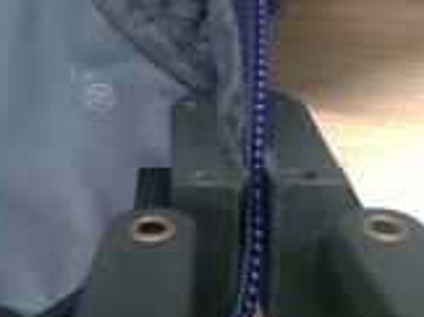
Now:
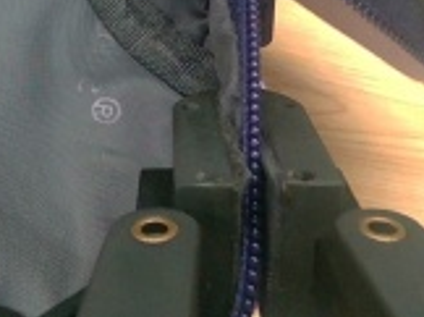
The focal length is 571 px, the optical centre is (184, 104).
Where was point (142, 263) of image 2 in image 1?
on the gripper
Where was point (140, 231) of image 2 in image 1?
on the gripper
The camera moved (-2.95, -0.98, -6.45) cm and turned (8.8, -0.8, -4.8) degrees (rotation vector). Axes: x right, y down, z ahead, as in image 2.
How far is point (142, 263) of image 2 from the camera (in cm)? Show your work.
In image 1: it moves with the camera, so can't triangulate
Depth: about 6.4 cm
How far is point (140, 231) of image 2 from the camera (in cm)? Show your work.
In image 1: it moves with the camera, so can't triangulate
Depth: about 7.0 cm
